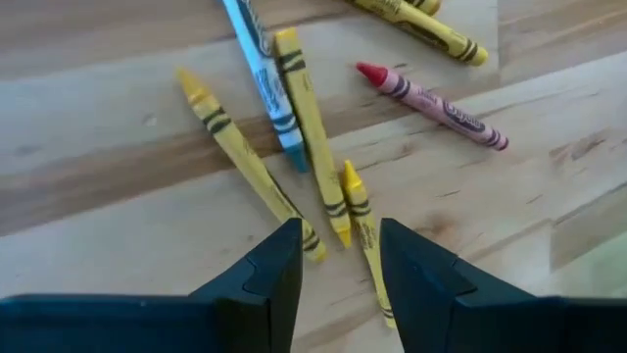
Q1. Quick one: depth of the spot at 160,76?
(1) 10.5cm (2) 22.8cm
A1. 1

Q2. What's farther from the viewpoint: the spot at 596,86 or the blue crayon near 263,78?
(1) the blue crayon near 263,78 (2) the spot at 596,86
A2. 2

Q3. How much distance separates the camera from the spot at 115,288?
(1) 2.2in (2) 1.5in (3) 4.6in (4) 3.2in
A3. 3

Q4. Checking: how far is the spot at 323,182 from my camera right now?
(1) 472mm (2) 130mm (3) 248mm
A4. 2

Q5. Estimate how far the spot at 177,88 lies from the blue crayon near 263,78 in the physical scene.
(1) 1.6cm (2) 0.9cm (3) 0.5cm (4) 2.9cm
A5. 4

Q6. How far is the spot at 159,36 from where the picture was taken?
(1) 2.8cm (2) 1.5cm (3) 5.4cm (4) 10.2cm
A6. 4

